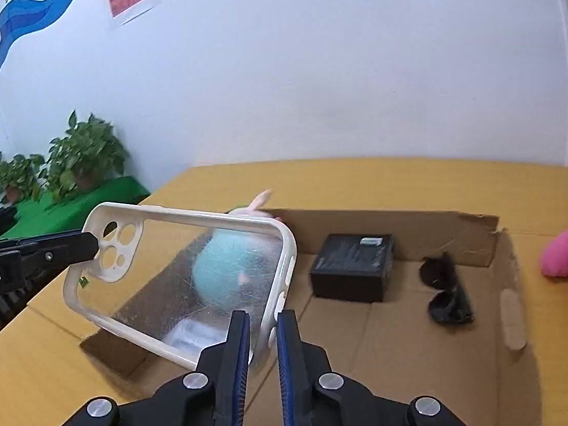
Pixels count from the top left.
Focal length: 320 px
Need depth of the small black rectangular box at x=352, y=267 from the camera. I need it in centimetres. Looks like 38.8 cm.
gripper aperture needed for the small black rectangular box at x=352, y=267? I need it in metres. The small black rectangular box at x=352, y=267: about 0.099 m.
